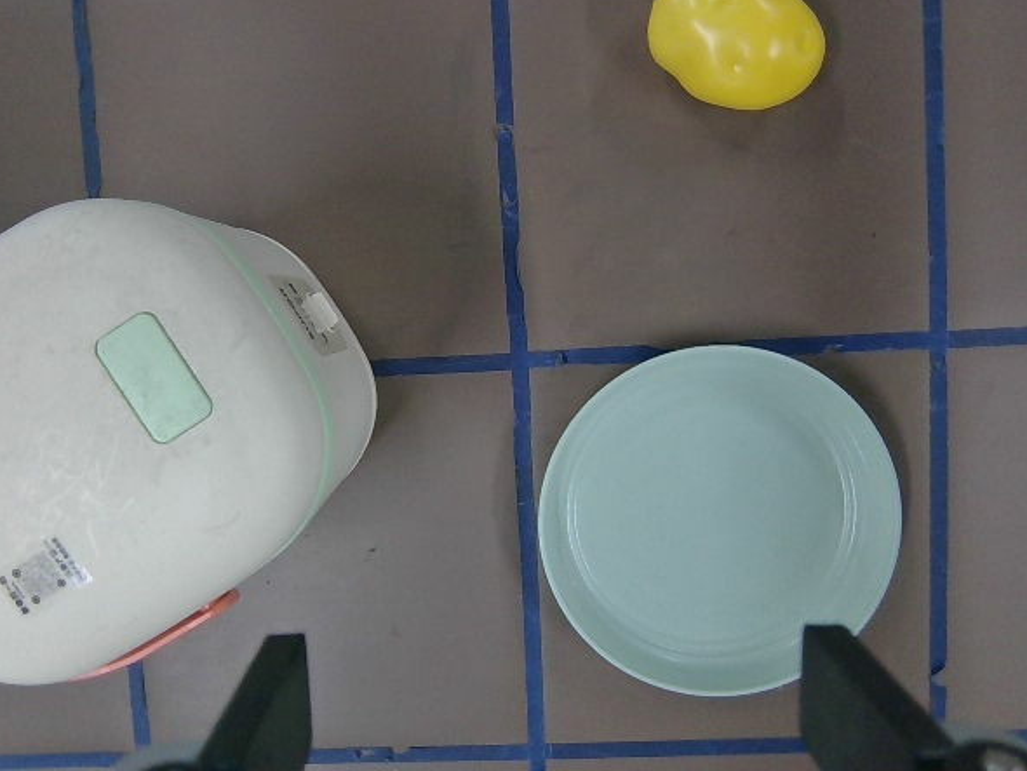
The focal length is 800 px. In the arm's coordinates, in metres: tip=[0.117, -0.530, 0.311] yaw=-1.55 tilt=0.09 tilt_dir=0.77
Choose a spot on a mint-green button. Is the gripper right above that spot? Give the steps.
Mint-green button: at (140, 354)
Spot straight below the gripper: (544, 435)
Error right in the picture ≈ -0.150 m
Error up in the picture ≈ 0.056 m
Picture right, in the arm's axes = (cos(yaw), sin(yaw)) = (cos(-1.55), sin(-1.55)) = (0.021, -1.000)
Picture up, in the arm's axes = (-sin(yaw), cos(yaw)) = (1.000, 0.021)
Move = error right * picture right + error up * picture up = -0.150 * (0.021, -1.000) + 0.056 * (1.000, 0.021) = (0.053, 0.151) m
New position = tip + move = (0.117, -0.530) + (0.053, 0.151) = (0.170, -0.379) m
Length of the move = sqrt(0.053^2 + 0.151^2) = 0.160 m
Lined up (within 0.02 m)? 0.160 >= 0.02, so no
